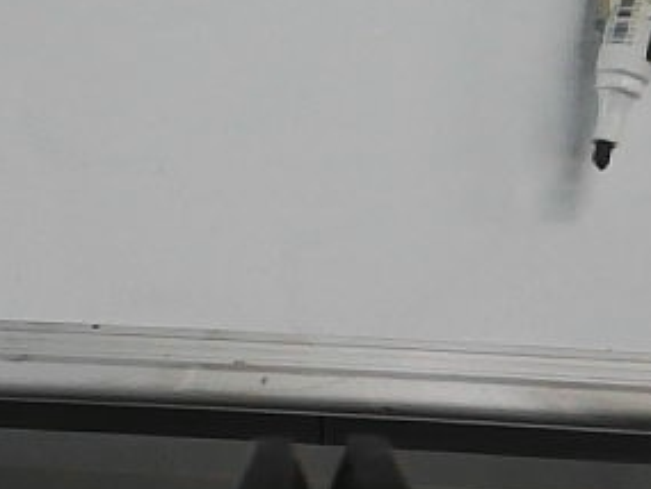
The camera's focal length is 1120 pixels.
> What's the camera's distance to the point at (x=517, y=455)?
31.8 cm
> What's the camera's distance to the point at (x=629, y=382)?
31.0 cm
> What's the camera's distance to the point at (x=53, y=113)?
32.2 cm
